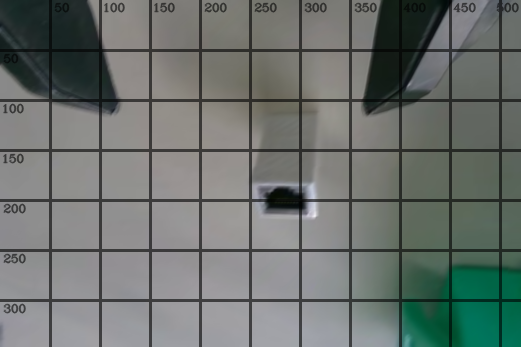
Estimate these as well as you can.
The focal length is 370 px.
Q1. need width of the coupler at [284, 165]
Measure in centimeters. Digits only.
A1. 2.0

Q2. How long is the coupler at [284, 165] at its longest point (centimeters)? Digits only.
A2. 3.6

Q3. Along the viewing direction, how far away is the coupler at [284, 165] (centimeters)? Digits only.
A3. 11.9

